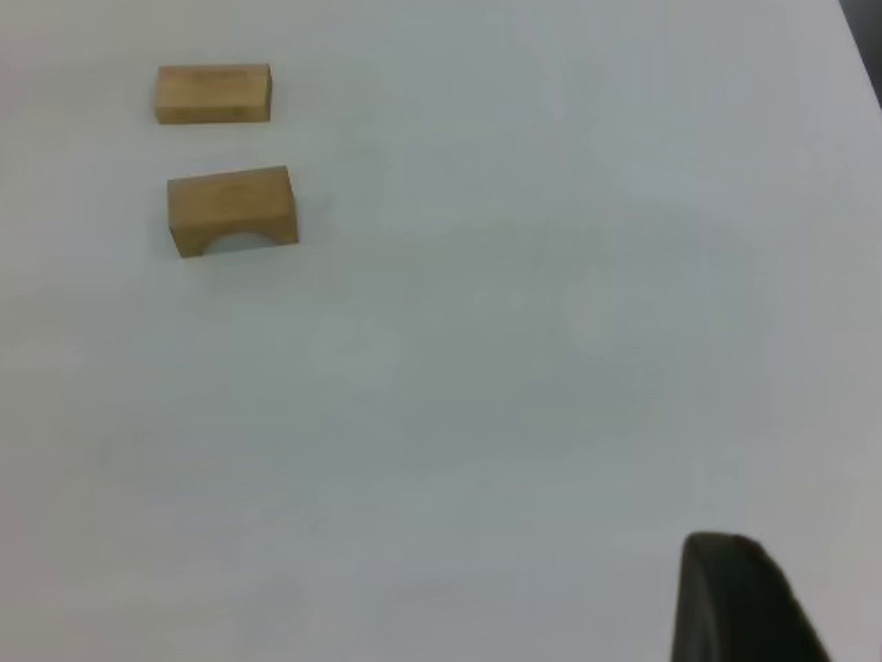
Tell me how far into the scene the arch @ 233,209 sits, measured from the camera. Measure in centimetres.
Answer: Close to 53 centimetres.
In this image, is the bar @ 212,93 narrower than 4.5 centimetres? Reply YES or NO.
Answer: YES.
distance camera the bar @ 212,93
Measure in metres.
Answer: Its depth is about 0.57 metres.
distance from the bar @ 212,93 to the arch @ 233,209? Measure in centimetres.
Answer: About 8 centimetres apart.
